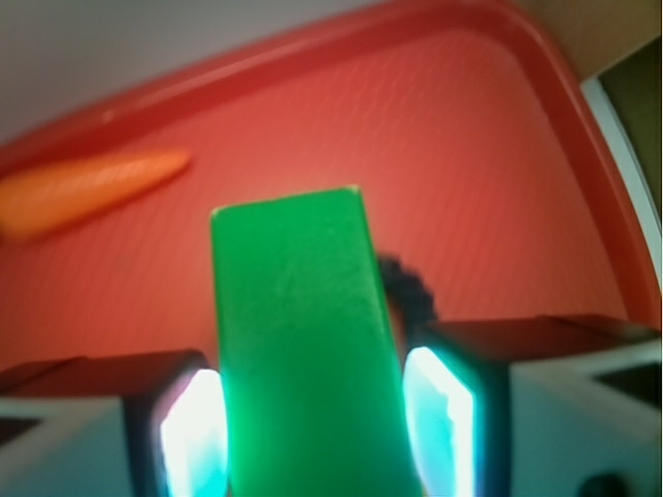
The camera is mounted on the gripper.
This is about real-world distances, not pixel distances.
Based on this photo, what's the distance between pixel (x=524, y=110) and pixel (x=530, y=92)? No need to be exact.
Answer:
Around 1 cm
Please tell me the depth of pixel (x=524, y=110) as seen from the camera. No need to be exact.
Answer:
Around 18 cm
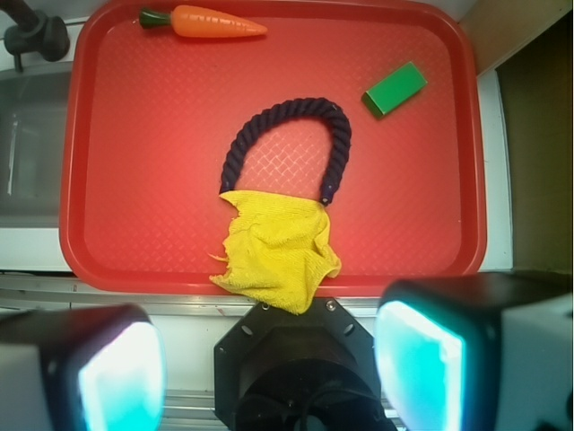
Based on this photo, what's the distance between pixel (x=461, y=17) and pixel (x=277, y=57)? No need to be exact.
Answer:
Around 21 cm
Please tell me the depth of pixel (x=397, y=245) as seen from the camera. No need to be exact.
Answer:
Around 29 cm
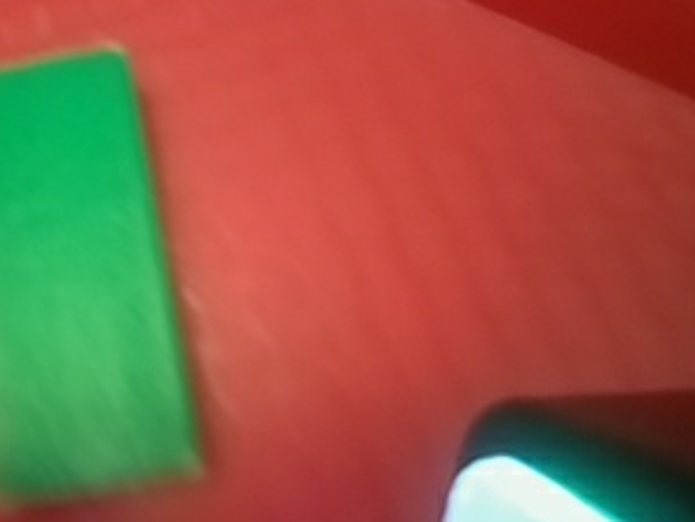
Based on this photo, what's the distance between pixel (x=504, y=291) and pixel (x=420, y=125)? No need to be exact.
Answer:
Around 3 cm
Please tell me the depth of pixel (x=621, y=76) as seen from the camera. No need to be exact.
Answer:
Around 14 cm
